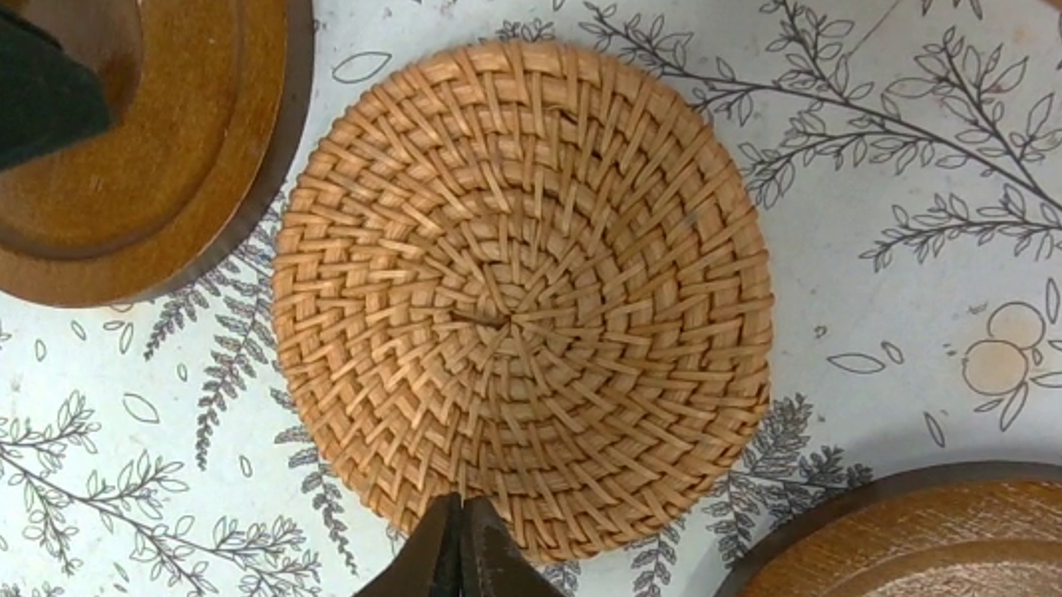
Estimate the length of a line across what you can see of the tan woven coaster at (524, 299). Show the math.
Real span ~ 9.4 cm
Edges: (275, 303), (770, 303)
Span in pixels = 770 - 275 = 495 px
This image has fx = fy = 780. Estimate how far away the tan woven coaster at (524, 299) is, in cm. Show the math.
Distance = focal length * real span / span in pixels = 780 * 9.4 / 495 = 14.8 cm
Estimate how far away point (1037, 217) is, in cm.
12.7
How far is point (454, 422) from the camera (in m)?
0.154
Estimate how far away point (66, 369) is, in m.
0.185
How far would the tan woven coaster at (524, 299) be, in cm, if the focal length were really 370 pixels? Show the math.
Distance = focal length * real span / span in pixels = 370 * 9.4 / 495 = 7.0 cm
